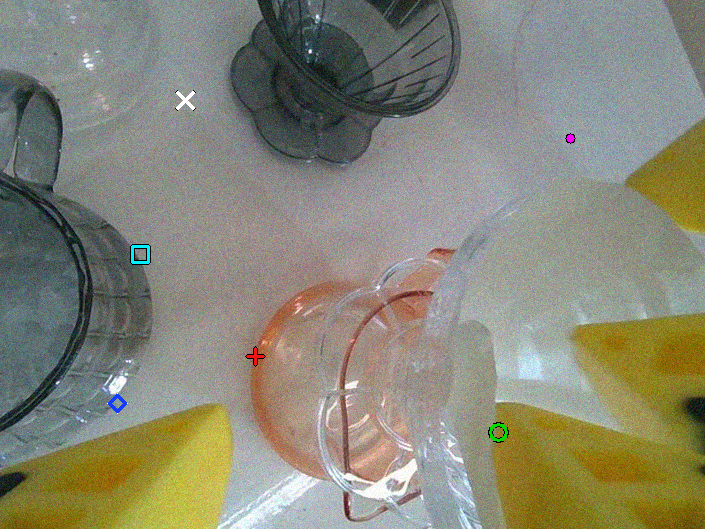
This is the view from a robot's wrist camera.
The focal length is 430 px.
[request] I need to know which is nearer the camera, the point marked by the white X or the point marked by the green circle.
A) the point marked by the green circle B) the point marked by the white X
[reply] A)
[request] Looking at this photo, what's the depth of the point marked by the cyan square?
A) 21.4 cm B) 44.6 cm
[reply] A)
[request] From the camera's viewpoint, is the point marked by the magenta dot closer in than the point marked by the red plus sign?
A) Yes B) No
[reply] B)
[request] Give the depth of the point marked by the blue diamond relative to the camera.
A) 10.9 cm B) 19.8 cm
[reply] B)
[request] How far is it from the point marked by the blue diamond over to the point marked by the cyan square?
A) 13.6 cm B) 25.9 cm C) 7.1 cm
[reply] C)
